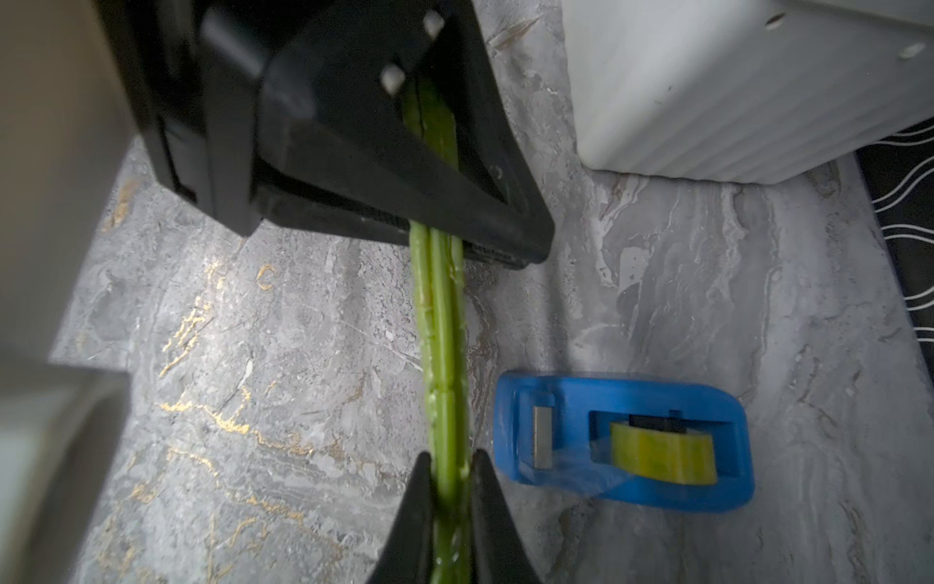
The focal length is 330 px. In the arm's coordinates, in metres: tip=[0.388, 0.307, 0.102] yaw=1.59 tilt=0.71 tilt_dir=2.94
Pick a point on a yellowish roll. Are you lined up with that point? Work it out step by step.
Yellowish roll: pixel (669, 457)
Going straight down, the gripper lands at: (455, 472)
Gap right in the image: about 0.100 m
Gap up in the image: about -0.007 m (measured in the arm's xy plane; from this camera angle, the point appears above the landing spot)
Image right, in the arm's axes = (cos(yaw), sin(yaw)) = (cos(1.59), sin(1.59)) = (-0.019, 1.000)
Image up, in the arm's axes = (-sin(yaw), cos(yaw)) = (-1.000, -0.019)
Move = gap right * image right + gap up * image up = 0.100 * (-0.019, 1.000) + (-0.007) * (-1.000, -0.019) = (0.005, 0.100) m
Goal = tip + move = (0.388, 0.307) + (0.005, 0.100) = (0.393, 0.407) m
Length of the move = sqrt(0.005^2 + 0.100^2) = 0.100 m
Lined up (within 0.02 m)? 0.100 >= 0.02, so no
